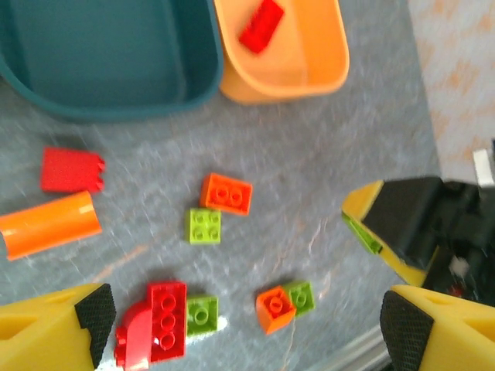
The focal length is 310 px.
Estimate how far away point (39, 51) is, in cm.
25.2
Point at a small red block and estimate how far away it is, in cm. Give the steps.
Pixel: (69, 170)
Edges: (72, 191), (74, 150)
Size in the image = √((74 − 72)² + (191 − 150)²) = 41 px
Real size ≈ 3.2 cm
Depth = focal length × real size ÷ size in the image = 310 × 3.2 ÷ 41 = 24.2 cm
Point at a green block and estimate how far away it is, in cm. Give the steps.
Pixel: (203, 222)
Edges: (185, 226), (220, 226)
Size in the image = 220 − 185 = 35 px
Real size ≈ 3.5 cm
Depth = focal length × real size ÷ size in the image = 310 × 3.5 ÷ 35 = 31.0 cm
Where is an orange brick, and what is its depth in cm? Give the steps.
Pixel: (275, 311)
Edges: (265, 291), (282, 326)
Size in the image = √((282 − 265)² + (326 − 291)²) = 39 px
Real size ≈ 4.0 cm
Depth = focal length × real size ÷ size in the image = 310 × 4.0 ÷ 39 = 31.8 cm
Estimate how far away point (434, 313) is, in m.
0.071
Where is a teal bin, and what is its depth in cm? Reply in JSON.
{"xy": [88, 59], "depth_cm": 27.0}
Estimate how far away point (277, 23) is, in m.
0.353
